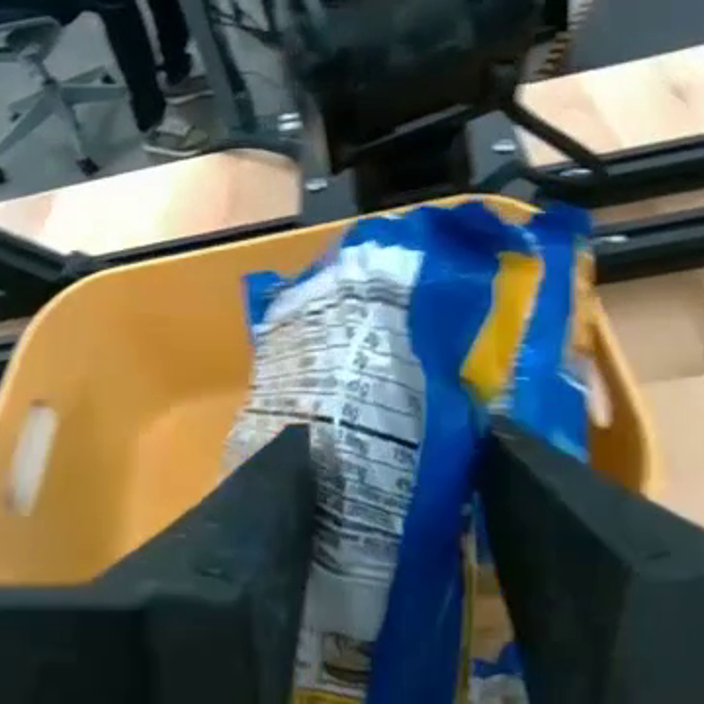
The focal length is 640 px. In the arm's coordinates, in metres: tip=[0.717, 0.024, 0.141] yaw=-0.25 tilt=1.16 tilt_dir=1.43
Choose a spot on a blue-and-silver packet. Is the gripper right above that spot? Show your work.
Blue-and-silver packet: at (415, 370)
Going straight down, the gripper lands at: (386, 460)
Gap right in the picture ~ 0.008 m
Gap up in the picture ~ 0.002 m
Picture right, in the arm's axes = (cos(yaw), sin(yaw)) = (cos(-0.25), sin(-0.25)) = (0.969, -0.247)
Picture up, in the arm's axes = (-sin(yaw), cos(yaw)) = (0.247, 0.969)
Move = gap right * picture right + gap up * picture up = 0.008 * (0.969, -0.247) + 0.002 * (0.247, 0.969) = (0.008, 0.000) m
Target = tip + move = (0.717, 0.024) + (0.008, 0.000) = (0.725, 0.024) m
Length of the move = sqrt(0.008**2 + 0.000**2) = 0.008 m
Lined up (within 0.02 m)? 0.008 < 0.02, so yes
